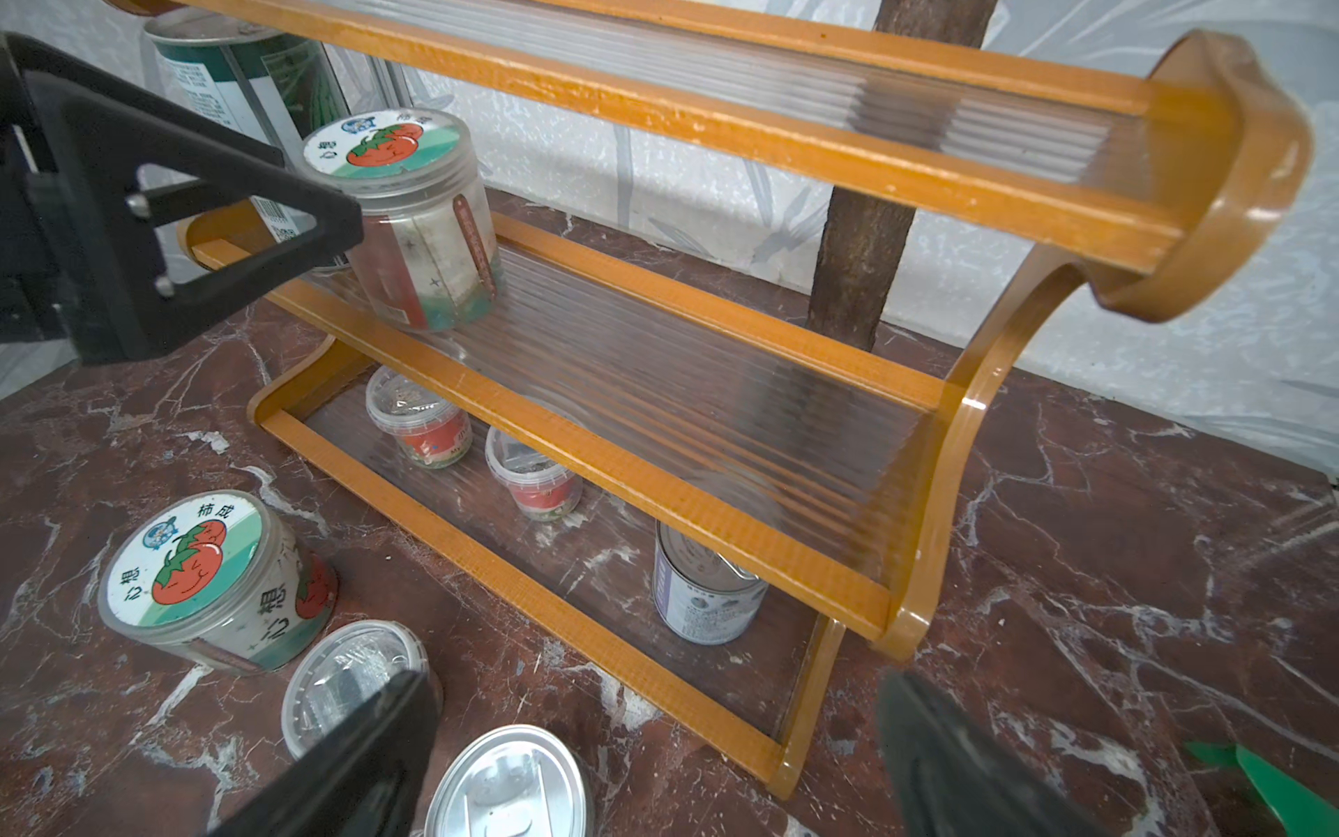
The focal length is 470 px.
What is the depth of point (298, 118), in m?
0.264
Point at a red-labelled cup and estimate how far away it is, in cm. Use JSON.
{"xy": [425, 423], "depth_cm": 34.1}
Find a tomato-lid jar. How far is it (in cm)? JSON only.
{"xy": [211, 591], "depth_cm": 25.9}
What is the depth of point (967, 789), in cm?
6.9
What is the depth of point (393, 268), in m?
0.253
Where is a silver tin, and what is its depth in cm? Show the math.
Location: (513, 786)
Edge pixels: (441, 780), (584, 780)
Apparent span = 584 - 441 = 143 px
Real span ≈ 7.0 cm
Depth = focal length × real span / apparent span = 470 × 7.0 / 143 = 23.0 cm
